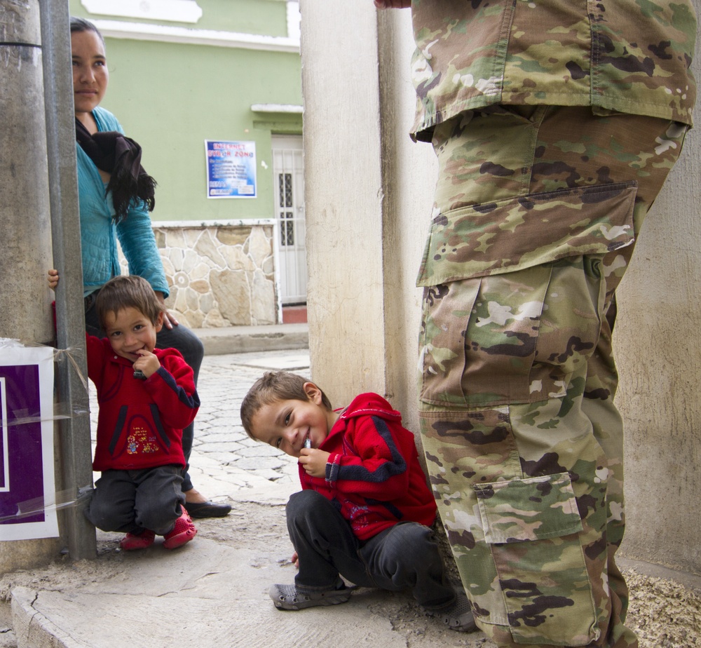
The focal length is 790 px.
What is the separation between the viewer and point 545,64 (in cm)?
139

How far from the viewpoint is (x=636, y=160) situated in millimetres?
1472

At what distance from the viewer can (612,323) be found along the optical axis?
68.0 inches

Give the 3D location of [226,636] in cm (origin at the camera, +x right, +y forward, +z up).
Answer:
(-30, 191, -76)

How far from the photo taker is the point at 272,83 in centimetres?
1045

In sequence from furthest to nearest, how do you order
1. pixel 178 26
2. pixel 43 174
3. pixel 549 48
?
pixel 178 26, pixel 43 174, pixel 549 48

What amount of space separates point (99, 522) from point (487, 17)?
1792 mm

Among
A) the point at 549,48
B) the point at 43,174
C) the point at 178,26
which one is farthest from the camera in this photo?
the point at 178,26

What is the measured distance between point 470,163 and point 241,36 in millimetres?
9497

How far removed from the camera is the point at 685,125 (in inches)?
59.7

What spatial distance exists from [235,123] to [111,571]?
861cm

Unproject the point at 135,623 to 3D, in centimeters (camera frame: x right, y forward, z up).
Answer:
(-55, 202, -77)

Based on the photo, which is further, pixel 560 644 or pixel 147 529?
pixel 147 529

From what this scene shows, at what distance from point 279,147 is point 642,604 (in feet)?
31.4

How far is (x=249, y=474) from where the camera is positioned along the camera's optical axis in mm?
3721

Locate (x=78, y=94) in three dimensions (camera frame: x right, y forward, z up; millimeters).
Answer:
(-947, 2738, 799)

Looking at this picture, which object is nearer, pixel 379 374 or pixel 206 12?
pixel 379 374

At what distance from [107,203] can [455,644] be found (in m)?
1.82

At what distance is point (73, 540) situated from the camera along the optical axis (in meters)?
2.40

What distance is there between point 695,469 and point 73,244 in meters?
1.84

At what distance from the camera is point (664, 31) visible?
146 cm

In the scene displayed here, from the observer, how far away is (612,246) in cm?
140
